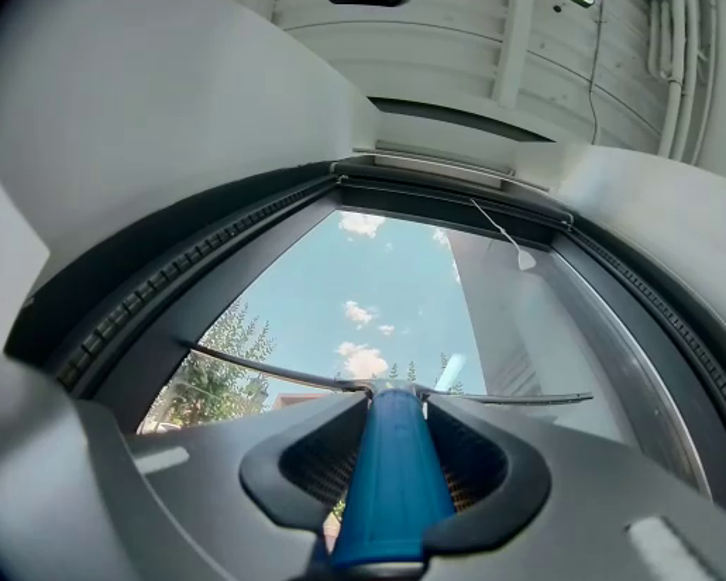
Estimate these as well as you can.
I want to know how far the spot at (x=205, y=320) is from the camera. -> Measured from the camera, the spot at (x=205, y=320) is 8.1 in away.
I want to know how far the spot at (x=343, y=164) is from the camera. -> Measured from the camera, the spot at (x=343, y=164) is 20.6 in away.
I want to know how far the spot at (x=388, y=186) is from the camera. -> Measured from the camera, the spot at (x=388, y=186) is 19.3 in away.
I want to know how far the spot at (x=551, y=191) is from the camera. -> Measured from the camera, the spot at (x=551, y=191) is 22.6 in away.
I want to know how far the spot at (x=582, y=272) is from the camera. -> Measured from the camera, the spot at (x=582, y=272) is 13.7 in away.
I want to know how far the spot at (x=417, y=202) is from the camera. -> Measured from the camera, the spot at (x=417, y=202) is 19.7 in away.
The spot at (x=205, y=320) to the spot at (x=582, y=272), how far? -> Measured point to point, the spot at (x=205, y=320) and the spot at (x=582, y=272) are 27.9 in apart.
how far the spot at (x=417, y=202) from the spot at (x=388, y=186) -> Measured point to point, the spot at (x=417, y=202) and the spot at (x=388, y=186) are 3.3 in apart.
